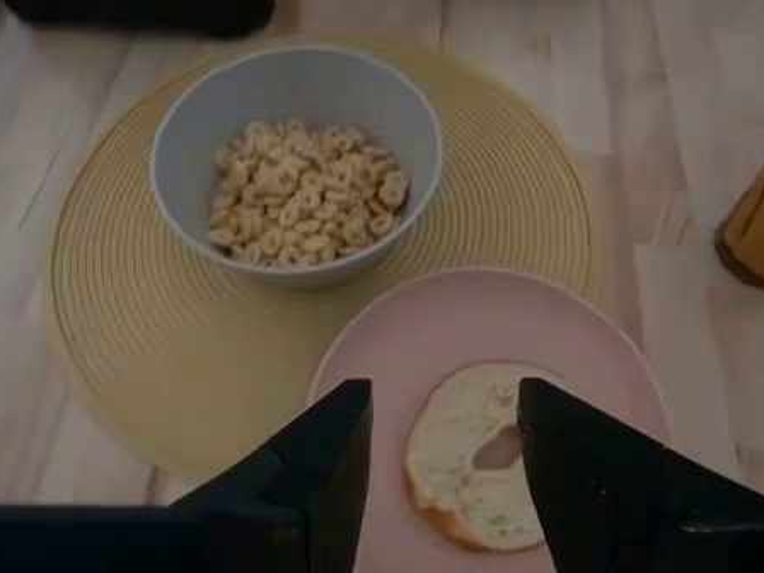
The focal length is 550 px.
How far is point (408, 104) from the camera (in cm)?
34.9
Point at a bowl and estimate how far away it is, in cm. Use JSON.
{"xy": [319, 84], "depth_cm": 36.6}
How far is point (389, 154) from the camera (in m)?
0.371
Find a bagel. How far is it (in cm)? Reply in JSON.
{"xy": [466, 486], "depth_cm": 27.6}
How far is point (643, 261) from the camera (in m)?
0.370
